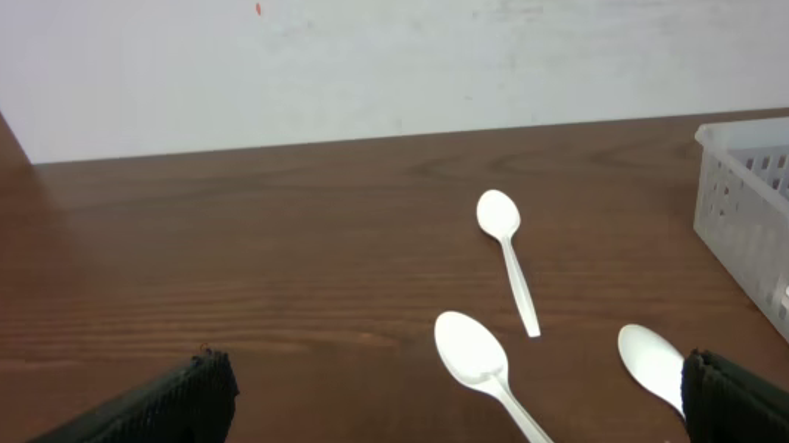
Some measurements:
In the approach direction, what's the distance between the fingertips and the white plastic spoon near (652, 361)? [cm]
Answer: Estimated 14.7 cm.
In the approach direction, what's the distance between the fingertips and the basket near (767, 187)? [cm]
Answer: Estimated 19.8 cm.
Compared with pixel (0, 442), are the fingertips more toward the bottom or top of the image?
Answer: The fingertips are closer to the top edge than pixel (0, 442).
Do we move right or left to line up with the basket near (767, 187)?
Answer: Right, judging by the image.
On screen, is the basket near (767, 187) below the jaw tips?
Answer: No.
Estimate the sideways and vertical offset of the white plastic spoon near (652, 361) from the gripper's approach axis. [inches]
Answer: Move 4.8 in right and 5.4 in down.
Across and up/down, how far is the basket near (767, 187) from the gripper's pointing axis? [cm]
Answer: You'd move 19.5 cm right and 4.5 cm down.
